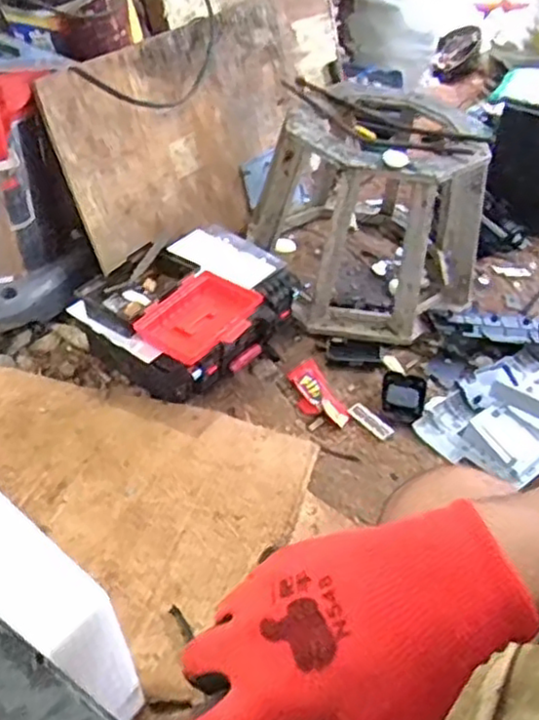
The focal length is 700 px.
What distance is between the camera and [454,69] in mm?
2284

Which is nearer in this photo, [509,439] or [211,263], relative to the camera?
[509,439]

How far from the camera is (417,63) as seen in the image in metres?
2.220

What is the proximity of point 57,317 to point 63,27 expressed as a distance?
53.3cm

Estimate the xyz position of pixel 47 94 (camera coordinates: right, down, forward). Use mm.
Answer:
(-382, -456, 1171)

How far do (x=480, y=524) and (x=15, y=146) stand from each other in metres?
1.190

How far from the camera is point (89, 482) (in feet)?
3.581

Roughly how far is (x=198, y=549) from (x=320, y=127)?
2.531 feet

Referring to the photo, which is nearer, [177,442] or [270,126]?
[177,442]

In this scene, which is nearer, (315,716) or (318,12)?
(315,716)

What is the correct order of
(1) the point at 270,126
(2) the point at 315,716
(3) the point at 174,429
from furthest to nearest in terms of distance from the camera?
(1) the point at 270,126 → (3) the point at 174,429 → (2) the point at 315,716

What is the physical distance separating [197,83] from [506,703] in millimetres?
1267

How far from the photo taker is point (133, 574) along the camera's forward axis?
96.2cm

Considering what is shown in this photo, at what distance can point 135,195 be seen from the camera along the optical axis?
1.345 m

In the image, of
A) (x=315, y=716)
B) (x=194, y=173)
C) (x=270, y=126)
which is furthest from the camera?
(x=270, y=126)

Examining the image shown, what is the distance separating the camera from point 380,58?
2.212m

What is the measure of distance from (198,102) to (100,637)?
44.06 inches

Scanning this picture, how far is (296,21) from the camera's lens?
159.5 centimetres

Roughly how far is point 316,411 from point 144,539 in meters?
0.396

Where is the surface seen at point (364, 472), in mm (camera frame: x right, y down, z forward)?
(156, 185, 1163)

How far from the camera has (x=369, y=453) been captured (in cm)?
120.0

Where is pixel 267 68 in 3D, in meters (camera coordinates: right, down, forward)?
(-0.005, -0.675, 1.595)

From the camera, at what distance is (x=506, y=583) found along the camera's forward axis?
0.283 metres
